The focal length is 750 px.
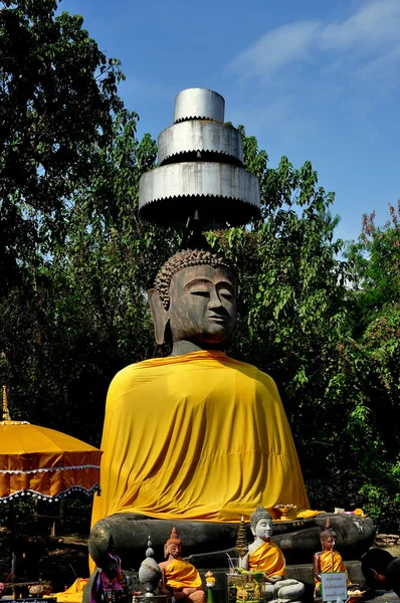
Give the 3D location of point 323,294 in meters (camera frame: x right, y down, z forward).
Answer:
(2.44, -0.13, 14.74)

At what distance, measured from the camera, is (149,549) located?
6234 millimetres

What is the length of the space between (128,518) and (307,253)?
9.97m

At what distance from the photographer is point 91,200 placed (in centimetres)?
1627

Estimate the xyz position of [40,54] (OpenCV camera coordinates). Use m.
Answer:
(-2.71, -4.19, 12.66)

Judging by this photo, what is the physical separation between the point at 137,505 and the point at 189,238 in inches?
150

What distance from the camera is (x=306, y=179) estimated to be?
18031 millimetres

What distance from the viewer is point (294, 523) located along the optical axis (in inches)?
305

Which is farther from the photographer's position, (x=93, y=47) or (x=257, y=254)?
(x=257, y=254)

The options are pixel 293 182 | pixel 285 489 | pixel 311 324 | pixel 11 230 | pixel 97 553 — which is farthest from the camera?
pixel 293 182

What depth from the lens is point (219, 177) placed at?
31.3ft

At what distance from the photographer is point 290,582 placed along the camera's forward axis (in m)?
6.65

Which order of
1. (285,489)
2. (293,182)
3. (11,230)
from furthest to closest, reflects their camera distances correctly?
(293,182) > (11,230) > (285,489)

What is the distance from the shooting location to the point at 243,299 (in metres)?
15.2

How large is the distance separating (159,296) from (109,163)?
7643 millimetres

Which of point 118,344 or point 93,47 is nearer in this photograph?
point 93,47

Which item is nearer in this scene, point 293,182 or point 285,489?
point 285,489

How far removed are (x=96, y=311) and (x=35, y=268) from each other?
2.30 meters

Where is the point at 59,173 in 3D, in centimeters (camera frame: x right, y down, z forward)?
(-257, -235, 1367)

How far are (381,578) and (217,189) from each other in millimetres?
4984

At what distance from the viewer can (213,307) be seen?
903cm

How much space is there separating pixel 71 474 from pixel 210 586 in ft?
5.83

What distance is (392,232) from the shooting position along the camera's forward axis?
2348 cm
